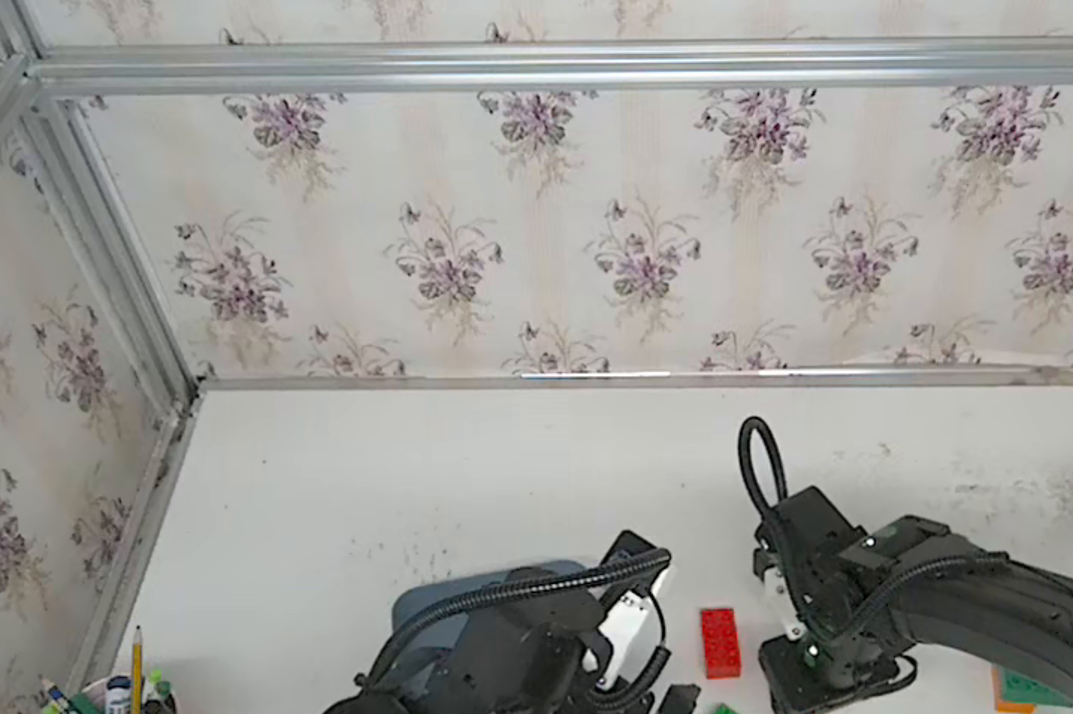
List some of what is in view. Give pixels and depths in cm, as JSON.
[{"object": "long red lego brick tilted", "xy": [721, 637], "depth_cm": 100.7}]
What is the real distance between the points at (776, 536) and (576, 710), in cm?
22.8
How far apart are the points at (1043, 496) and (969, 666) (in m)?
0.24
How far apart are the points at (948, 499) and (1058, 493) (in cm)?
11.7
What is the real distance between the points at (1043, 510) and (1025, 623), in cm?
55.9
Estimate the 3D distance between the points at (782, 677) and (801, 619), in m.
0.13
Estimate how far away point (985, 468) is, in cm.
116.4
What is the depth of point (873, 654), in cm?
81.2
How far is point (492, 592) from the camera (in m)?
0.56
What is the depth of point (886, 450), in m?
1.18
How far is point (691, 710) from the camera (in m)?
0.68
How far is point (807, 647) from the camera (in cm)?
85.1
